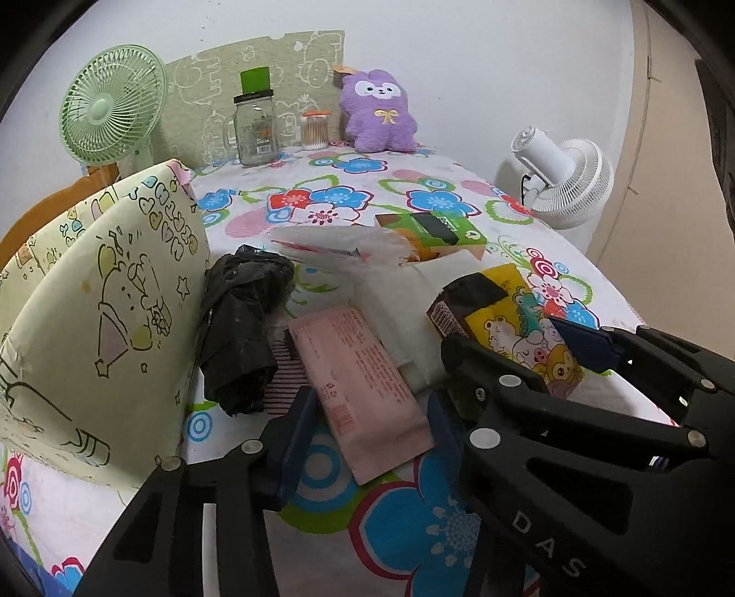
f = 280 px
[INFO] measured distance the spot at (400, 157) to the spot at (392, 194) (centimetres): 19
[INFO] range to the spot at (213, 296) (centimetres): 13
[INFO] the spot at (400, 157) vs the spot at (392, 194) closest: spot at (392, 194)
[INFO] the spot at (218, 133) depth estimate (centimetres): 45
[INFO] the spot at (343, 386) camera range (centimetres): 12
[INFO] farther from camera (the spot at (362, 502) vs the spot at (389, 335)): spot at (389, 335)
[INFO] line length the spot at (218, 133) to the spot at (362, 502) (centimetres): 69
